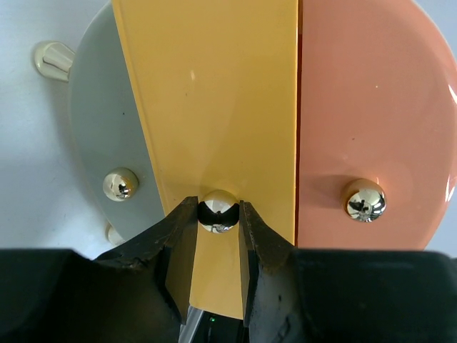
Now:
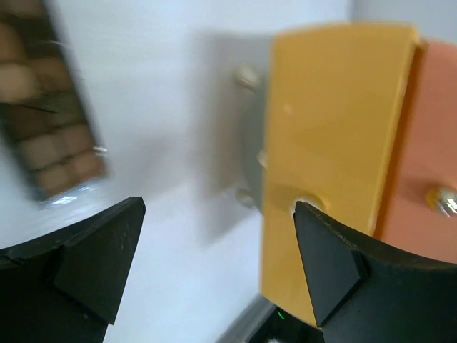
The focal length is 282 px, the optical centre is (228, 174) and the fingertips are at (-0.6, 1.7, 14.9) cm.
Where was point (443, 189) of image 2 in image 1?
[362, 186]
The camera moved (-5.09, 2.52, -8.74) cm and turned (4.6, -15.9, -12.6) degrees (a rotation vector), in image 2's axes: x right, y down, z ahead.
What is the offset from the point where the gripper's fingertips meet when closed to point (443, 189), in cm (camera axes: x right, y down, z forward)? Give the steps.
Same point in image 1: (362, 186)
Lens distortion: small
With the camera's turn undone = (362, 186) rotated by (-4.6, 15.9, 12.6) degrees = (467, 259)
Disparity in y = 259 − 189 = 70 px
Pixels from centre = 259 − 174 = 85 px
Depth = (focal length × move down − pixels from centre × move ahead) ÷ disparity = (282 × 2.52 − 85 × (-8.74)) ÷ 70 = (710.64 − (-742.9)) ÷ 70 = 1453.54 ÷ 70 = 20.8 cm
Right of the camera ≈ 16.1 cm
Down from the camera ≈ 1.1 cm
Offset = (right, down, depth) − fingertips = (16.1, 1.1, 20.8) − (-0.6, 1.7, 14.9) = (16.7, -0.6, 5.9) cm
Would closing now pinch that exact spot? no
